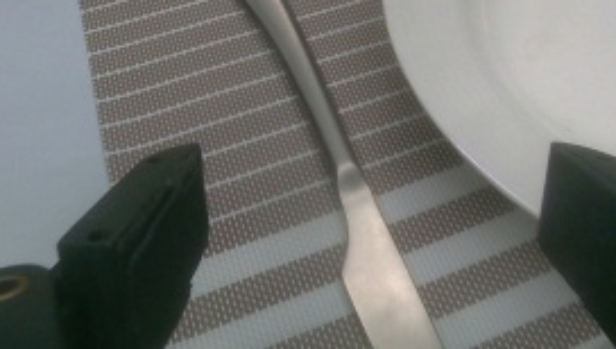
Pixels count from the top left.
> Guess how far the silver table knife near (356, 200) is from the lens. I need it in cm. Round it. Digits only.
17
> Estimate how far from the lens the striped placemat near (175, 75) is. I need it in cm. Round it. Digits only.
20
> Estimate how far from the lens pixel (358, 143) is. I need it in cm. Round it. Digits only.
18
> What distance separates pixel (37, 225) from the camera? I need it in cm. Round it. Digits only.
18
